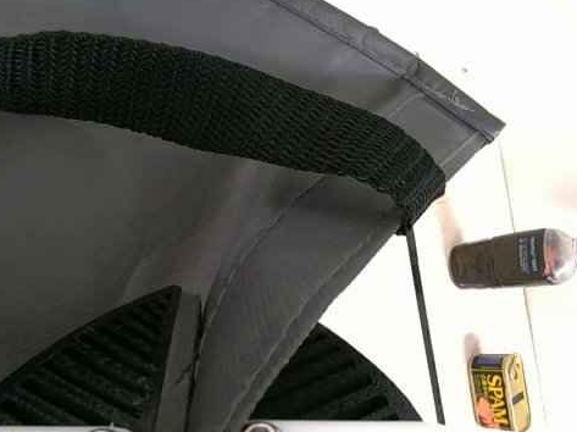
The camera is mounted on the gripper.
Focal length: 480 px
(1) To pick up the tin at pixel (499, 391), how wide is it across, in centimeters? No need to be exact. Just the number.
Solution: 7
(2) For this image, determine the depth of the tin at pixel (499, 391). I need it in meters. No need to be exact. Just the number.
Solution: 0.59
